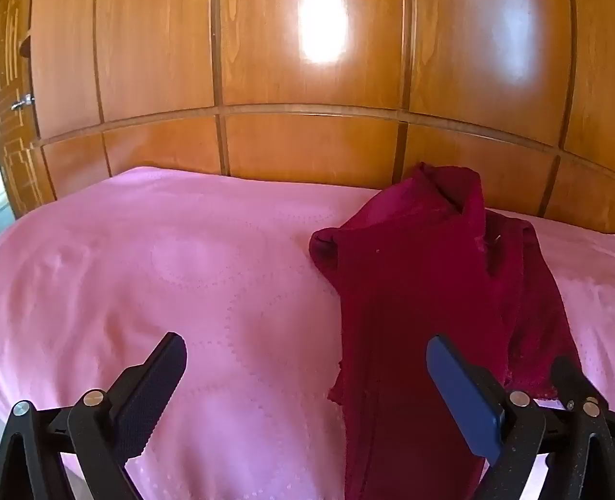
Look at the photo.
**Question:** Which one is closer up, pixel column 523, row 385 or pixel column 83, row 139?
**Answer:** Pixel column 523, row 385.

**Question:** Who is nearer to the camera, pixel column 168, row 293 or pixel column 113, row 90?
**Answer:** Pixel column 168, row 293.

**Question:** Camera-to-pixel column 192, row 409 range?
**Answer:** 20.8 cm.

**Question:** how far apart pixel column 192, row 409 and pixel column 168, row 293
**Answer:** 15.3 cm.

**Question:** depth of pixel column 124, row 244
**Answer:** 39.1 cm.

